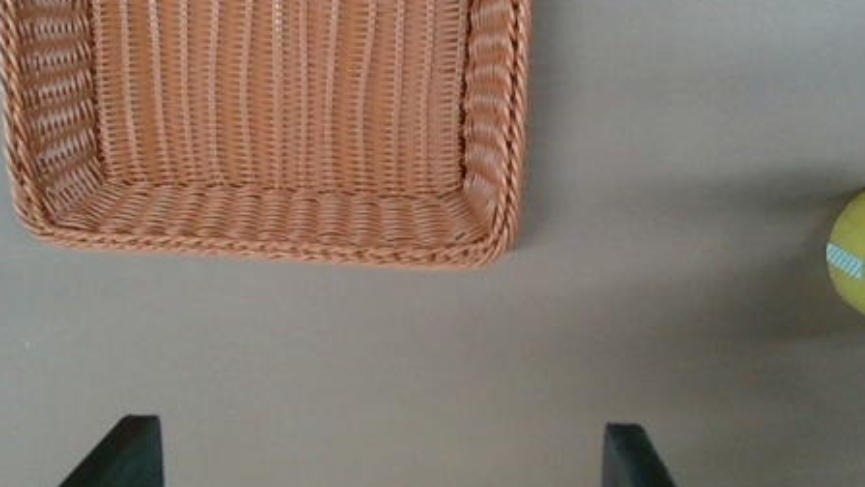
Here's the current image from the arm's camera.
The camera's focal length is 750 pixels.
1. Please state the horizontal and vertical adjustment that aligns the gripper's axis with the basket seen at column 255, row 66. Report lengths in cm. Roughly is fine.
Shift 12 centimeters left and 11 centimeters up.
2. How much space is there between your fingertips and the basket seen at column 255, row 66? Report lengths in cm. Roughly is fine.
Estimated at 42 centimeters.
